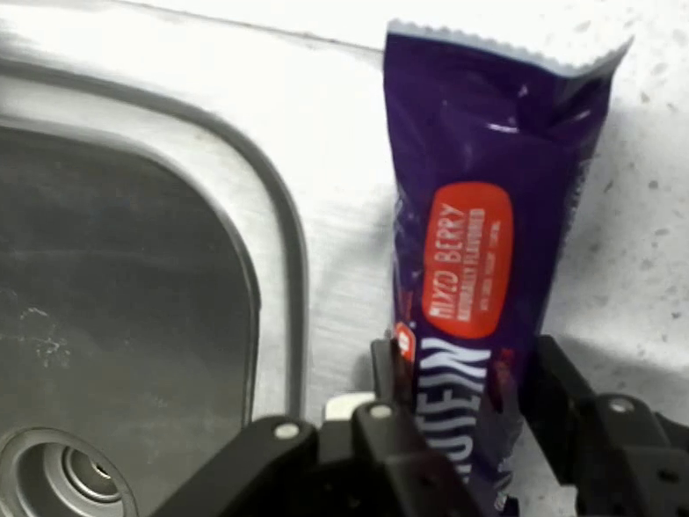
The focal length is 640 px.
If the round metal drain located at column 65, row 498 had to go to where the red label located at column 467, row 253 is, what would the move be in the camera's left/right, up/down and forward/back directions? Right 0.232 m, up 0.147 m and back 0.337 m
Given a 0.03 m finger opening, is the red label narrow enough? Answer yes or no. Yes
